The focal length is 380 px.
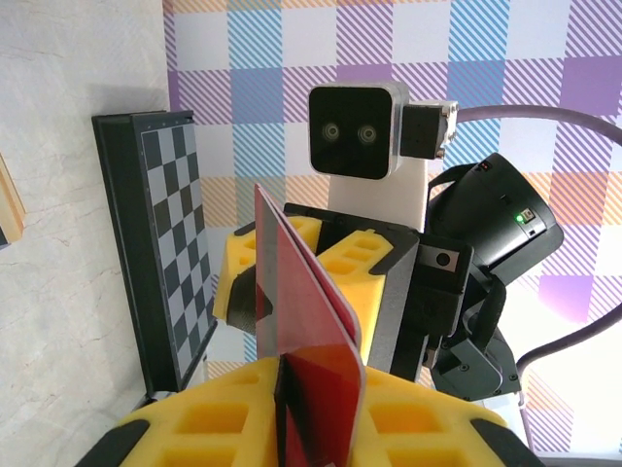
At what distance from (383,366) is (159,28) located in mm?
570

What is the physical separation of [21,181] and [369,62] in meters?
0.508

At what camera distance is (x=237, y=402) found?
0.224ft

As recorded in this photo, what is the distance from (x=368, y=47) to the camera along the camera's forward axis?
60.3 cm

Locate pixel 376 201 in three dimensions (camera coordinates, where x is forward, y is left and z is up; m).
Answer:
(0.186, -0.035, 0.016)

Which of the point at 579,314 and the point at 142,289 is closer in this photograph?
the point at 142,289

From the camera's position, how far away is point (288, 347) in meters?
0.082

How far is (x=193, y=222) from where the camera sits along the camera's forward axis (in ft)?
1.826

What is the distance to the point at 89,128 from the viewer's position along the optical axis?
37.9 centimetres

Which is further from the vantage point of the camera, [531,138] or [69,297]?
[531,138]

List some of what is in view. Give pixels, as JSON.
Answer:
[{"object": "card", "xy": [306, 322]}]

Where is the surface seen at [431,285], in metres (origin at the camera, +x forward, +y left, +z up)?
(0.174, -0.057, -0.023)

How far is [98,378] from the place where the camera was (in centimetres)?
39.4

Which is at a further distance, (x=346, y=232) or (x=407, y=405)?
(x=346, y=232)

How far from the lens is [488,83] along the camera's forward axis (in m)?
0.601

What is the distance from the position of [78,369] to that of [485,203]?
38.0 centimetres

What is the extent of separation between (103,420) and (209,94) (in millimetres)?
492

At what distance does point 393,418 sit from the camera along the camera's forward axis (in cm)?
6.8
